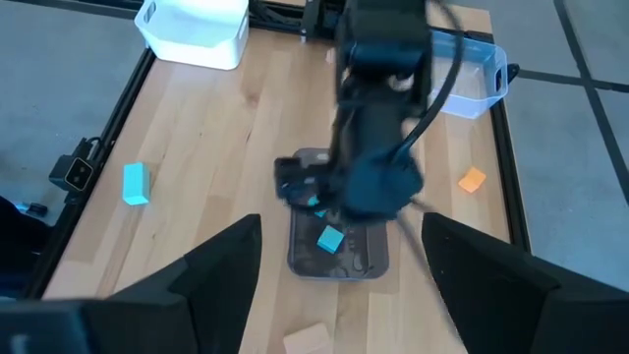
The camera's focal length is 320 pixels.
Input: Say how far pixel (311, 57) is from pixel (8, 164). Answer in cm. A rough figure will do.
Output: Around 155 cm.
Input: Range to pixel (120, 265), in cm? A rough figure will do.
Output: About 49 cm from the camera.
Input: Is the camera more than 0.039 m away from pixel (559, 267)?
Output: yes
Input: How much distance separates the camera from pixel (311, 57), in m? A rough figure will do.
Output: Close to 0.71 m.
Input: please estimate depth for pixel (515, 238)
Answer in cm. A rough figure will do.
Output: Depth: 54 cm.
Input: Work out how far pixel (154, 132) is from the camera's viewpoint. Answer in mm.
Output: About 598 mm from the camera.
